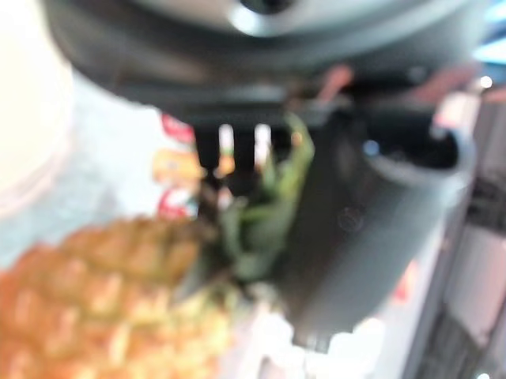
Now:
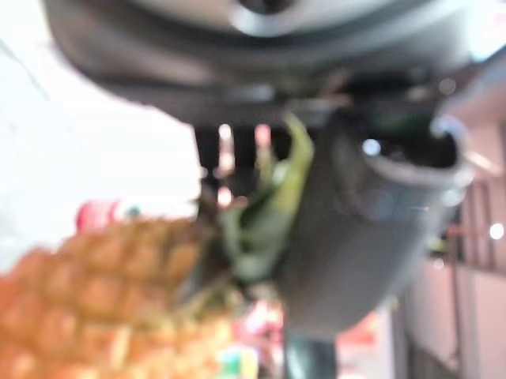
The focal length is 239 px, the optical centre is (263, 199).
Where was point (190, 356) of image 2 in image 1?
moved
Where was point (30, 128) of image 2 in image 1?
hidden
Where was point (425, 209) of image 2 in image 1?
on the gripper
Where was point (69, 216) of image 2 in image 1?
hidden
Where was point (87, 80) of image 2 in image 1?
on the gripper
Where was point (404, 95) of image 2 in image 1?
on the gripper
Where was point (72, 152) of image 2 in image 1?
hidden
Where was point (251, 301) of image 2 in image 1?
on the gripper
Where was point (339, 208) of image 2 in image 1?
on the gripper
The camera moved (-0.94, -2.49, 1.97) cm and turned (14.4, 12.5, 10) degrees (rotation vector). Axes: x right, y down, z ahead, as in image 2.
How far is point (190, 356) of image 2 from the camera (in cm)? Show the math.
Same point in image 1: it moved, so can't triangulate
Depth by eye ≈ 9.7 cm
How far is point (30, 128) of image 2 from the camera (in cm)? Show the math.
Same point in image 1: hidden, so can't triangulate
Depth by eye ≈ 20.3 cm
